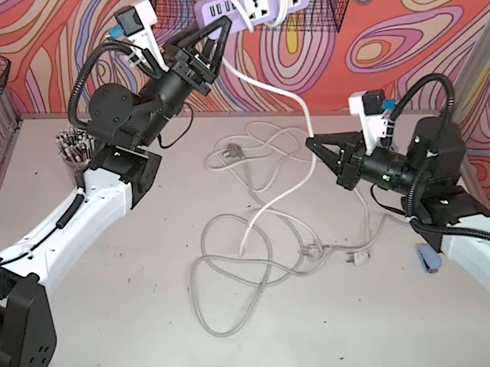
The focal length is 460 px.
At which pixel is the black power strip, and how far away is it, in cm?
(263, 226), 101.2 cm
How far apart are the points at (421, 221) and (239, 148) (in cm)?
56.2
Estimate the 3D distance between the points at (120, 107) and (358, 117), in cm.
34.9
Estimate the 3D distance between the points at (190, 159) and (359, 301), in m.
0.489
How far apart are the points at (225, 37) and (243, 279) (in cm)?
51.4
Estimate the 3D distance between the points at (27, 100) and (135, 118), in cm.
78.7
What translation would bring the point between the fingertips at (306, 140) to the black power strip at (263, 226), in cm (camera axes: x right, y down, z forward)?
-4.2, 18.0, 25.3
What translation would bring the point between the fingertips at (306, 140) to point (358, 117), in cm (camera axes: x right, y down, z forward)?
6.0, -2.9, -8.6
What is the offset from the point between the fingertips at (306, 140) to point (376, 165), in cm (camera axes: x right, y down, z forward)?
9.0, 4.1, -7.4
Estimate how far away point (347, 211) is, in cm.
102.6
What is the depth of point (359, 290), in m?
0.929
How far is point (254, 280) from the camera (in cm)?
92.8
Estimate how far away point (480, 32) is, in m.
1.078
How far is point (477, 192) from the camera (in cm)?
111.1
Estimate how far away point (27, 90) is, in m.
1.197
